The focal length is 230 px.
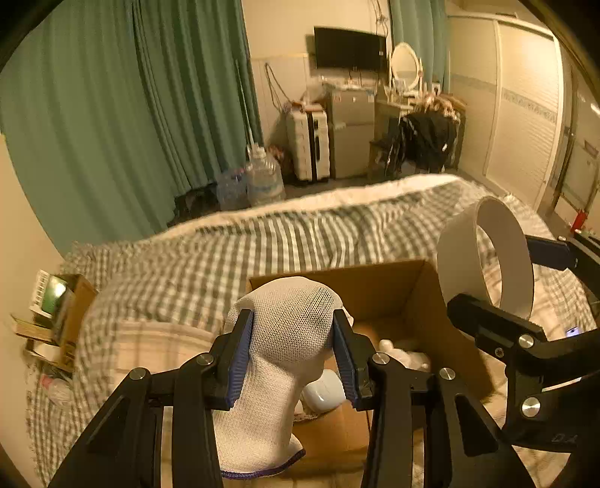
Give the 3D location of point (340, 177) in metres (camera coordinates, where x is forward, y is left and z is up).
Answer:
(1.927, -0.436, 0.699)

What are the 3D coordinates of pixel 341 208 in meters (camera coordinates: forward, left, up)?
(0.476, -0.108, 0.104)

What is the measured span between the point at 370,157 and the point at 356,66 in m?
1.02

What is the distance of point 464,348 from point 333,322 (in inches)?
6.82

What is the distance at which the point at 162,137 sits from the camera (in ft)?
5.29

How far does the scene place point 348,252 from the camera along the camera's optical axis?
0.38 metres

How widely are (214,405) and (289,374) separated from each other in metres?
0.05

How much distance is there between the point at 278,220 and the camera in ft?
1.50

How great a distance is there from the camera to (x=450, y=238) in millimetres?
98

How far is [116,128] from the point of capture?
36.24 inches

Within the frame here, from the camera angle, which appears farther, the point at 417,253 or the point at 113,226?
the point at 113,226

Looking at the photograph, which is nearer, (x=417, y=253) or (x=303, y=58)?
(x=417, y=253)

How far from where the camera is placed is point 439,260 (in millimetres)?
106

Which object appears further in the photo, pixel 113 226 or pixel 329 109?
pixel 329 109

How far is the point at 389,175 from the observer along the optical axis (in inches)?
49.17

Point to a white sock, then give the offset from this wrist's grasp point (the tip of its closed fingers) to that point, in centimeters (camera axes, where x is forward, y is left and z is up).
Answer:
(277,360), offset (-2.8, 0.6, -1.5)

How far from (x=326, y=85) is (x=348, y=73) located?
369 millimetres

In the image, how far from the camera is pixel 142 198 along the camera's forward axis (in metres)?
1.27
